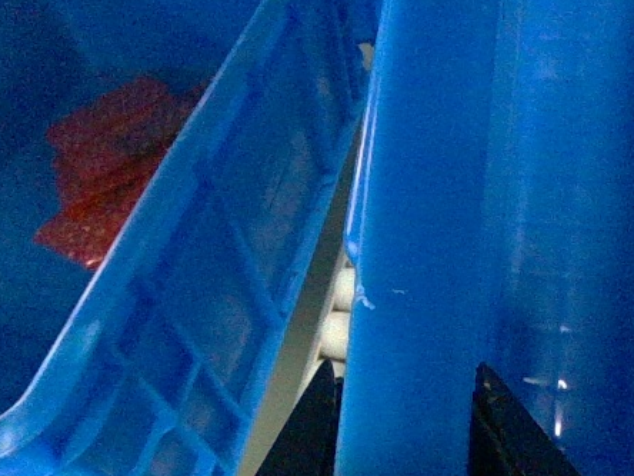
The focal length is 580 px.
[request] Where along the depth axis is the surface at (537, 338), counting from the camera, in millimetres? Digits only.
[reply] 219
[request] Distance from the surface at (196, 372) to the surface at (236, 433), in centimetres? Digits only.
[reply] 7.2
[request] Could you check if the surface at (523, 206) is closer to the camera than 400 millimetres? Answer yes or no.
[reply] Yes.
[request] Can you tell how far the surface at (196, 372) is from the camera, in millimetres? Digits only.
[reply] 258
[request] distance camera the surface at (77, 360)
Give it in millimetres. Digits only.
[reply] 182
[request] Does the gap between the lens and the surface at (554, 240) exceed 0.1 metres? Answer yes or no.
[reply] Yes.
